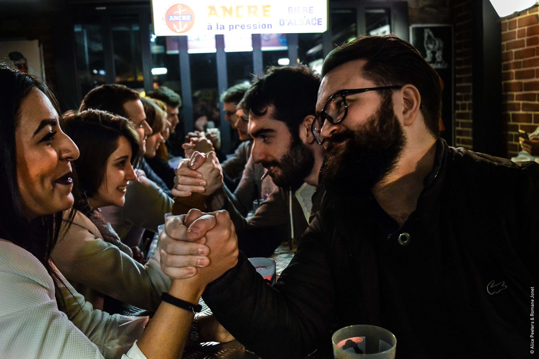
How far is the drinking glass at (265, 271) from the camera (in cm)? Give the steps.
Edges: (248, 258), (273, 284)
Actual size: about 11.5 cm
Size in the image = sqrt((273 - 248)^2 + (284 - 258)^2) = 36 px
Focal length: about 450 px
Depth = focal length * actual size / size in the image = 450 * 11.5 / 36 = 143.8 cm
